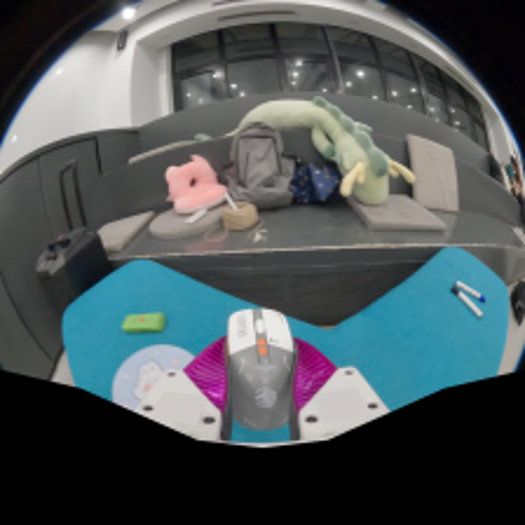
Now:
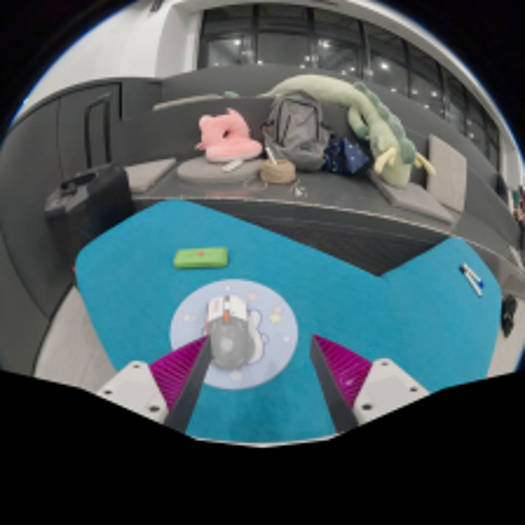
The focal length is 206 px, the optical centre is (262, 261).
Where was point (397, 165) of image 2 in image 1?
[369, 180]
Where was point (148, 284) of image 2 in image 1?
[105, 345]
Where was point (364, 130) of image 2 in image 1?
[331, 149]
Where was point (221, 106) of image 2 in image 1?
[186, 154]
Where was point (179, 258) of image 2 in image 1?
[126, 324]
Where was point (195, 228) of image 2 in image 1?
[148, 291]
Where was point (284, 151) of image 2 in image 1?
[246, 192]
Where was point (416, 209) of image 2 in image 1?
[397, 227]
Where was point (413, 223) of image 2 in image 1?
[392, 245]
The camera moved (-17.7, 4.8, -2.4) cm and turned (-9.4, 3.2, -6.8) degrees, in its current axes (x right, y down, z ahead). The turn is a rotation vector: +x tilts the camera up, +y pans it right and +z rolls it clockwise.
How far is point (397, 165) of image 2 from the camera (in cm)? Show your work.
Same point in image 1: (369, 180)
Lens distortion: too large to triangulate
Depth ≈ 73.4 cm
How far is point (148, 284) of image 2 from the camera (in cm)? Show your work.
Same point in image 1: (105, 345)
Lens distortion: too large to triangulate
Depth ≈ 36.3 cm
